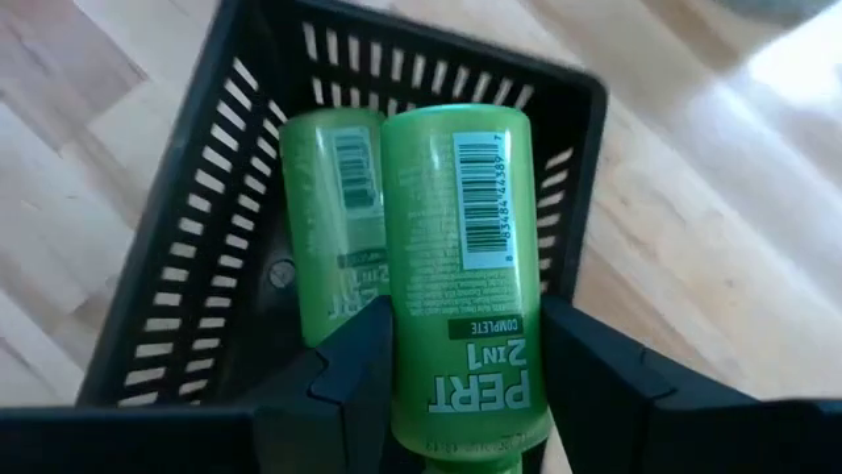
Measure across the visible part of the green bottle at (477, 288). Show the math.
Actual span ≈ 3.3 cm
Edges: (391, 293), (540, 286)
Span in the image = √((540 - 391)² + (293 - 286)²) = 149 px
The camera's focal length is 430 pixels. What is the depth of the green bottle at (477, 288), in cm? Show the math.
Depth = focal length × actual span / span in the image = 430 × 3.3 / 149 = 9.5 cm
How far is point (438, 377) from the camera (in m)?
0.09
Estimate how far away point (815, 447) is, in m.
0.04
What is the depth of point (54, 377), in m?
0.14
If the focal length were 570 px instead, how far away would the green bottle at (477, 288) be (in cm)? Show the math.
Depth = focal length × actual span / span in the image = 570 × 3.3 / 149 = 12.6 cm
